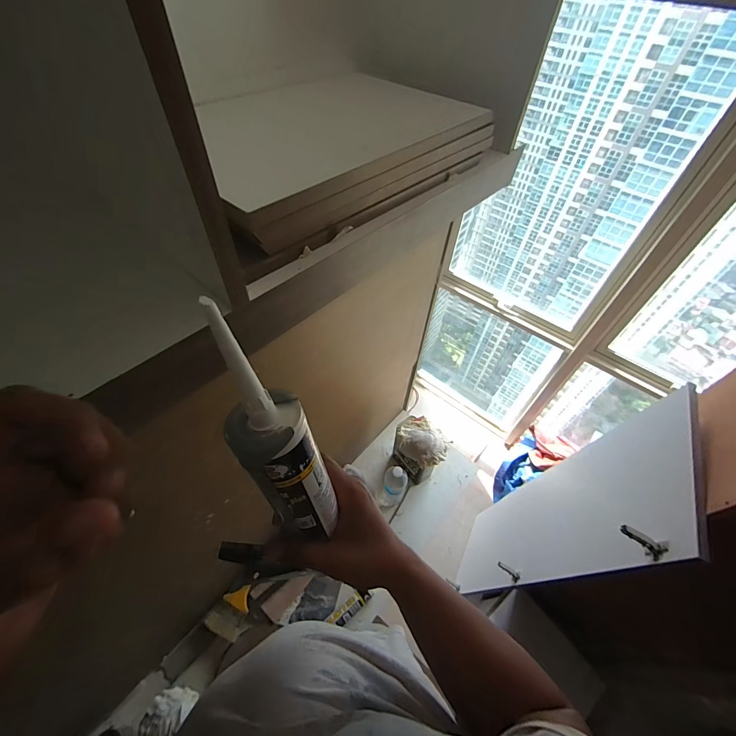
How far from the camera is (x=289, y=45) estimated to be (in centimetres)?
58.3

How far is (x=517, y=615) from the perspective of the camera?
1255 millimetres

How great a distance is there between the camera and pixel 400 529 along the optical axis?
121.9cm

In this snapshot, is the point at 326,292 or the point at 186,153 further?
the point at 326,292

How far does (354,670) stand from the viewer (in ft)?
1.195

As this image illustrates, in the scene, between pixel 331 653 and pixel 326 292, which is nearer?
pixel 331 653

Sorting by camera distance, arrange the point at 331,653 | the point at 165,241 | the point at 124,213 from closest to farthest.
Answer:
the point at 331,653 → the point at 124,213 → the point at 165,241

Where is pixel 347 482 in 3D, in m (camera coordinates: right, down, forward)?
(-0.019, 0.105, 0.315)

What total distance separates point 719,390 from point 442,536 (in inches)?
54.63

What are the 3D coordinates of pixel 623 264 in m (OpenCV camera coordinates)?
(0.965, -0.392, 1.296)

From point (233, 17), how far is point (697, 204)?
4.286ft

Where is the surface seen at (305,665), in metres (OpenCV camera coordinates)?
(-0.064, 0.305, 0.352)

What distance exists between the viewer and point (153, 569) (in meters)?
0.833

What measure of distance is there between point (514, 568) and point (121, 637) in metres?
1.159

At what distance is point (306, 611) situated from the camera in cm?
105.6

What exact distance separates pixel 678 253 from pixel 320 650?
1.526 metres

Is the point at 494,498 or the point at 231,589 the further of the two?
the point at 494,498

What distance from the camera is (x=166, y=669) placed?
95.1 centimetres

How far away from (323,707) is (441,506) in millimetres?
1073

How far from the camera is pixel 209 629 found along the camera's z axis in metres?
0.998

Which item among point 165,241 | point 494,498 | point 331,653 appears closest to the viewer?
point 331,653

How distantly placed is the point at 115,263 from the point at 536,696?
0.683 metres

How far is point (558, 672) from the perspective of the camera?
1.185m
